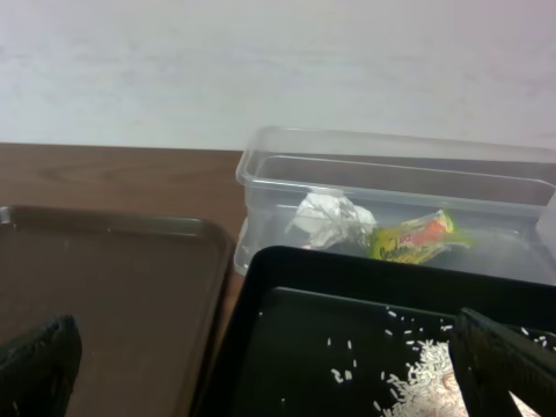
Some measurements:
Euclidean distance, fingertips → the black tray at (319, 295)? 254mm
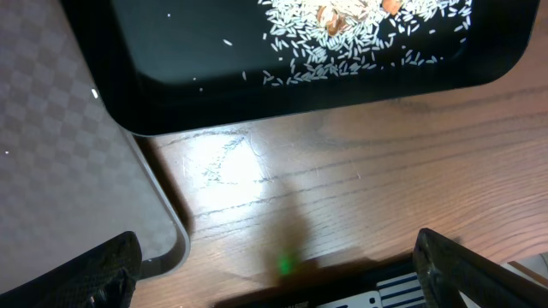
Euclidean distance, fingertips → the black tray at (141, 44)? 174mm
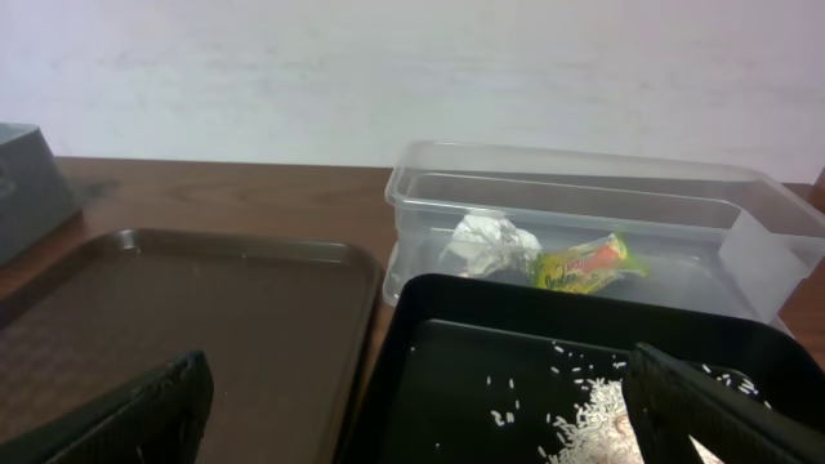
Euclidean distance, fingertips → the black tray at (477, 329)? 254mm
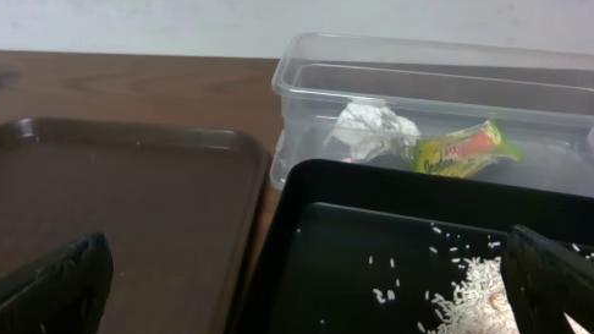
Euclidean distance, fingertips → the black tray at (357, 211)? 254mm
